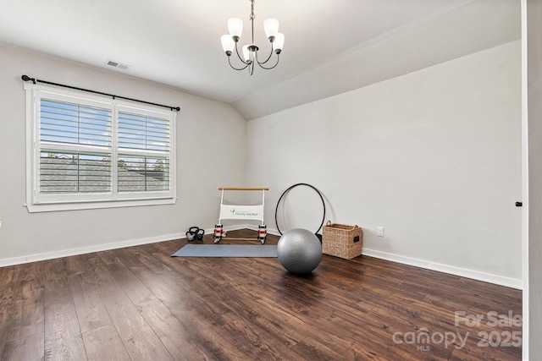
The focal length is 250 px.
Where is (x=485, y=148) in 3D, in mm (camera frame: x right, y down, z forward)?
(2187, -328, 2539)

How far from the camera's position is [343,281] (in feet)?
8.34

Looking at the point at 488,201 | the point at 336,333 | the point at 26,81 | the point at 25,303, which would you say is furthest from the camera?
the point at 26,81

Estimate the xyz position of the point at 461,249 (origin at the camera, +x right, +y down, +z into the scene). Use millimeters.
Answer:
(2057, 751, 2697)

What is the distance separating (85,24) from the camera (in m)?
2.56

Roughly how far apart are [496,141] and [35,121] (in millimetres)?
5301

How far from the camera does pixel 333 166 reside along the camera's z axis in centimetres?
387

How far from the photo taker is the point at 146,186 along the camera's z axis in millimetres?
4113

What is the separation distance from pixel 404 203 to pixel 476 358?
1.89 metres

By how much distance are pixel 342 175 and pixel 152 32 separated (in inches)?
118

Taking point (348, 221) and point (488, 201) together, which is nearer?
point (488, 201)

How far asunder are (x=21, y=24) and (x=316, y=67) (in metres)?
3.34

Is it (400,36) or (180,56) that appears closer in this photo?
(400,36)

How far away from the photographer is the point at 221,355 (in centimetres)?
148

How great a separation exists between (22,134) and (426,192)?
16.3 feet

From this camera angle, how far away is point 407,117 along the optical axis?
10.1 ft

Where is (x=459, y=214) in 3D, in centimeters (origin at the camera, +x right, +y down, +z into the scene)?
(205, 37, 271)

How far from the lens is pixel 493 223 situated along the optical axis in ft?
8.23

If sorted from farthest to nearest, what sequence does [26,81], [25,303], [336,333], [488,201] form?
[26,81] → [488,201] → [25,303] → [336,333]

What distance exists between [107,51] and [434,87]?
3963 mm

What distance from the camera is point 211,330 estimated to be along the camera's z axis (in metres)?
1.73

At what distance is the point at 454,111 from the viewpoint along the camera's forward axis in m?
2.72
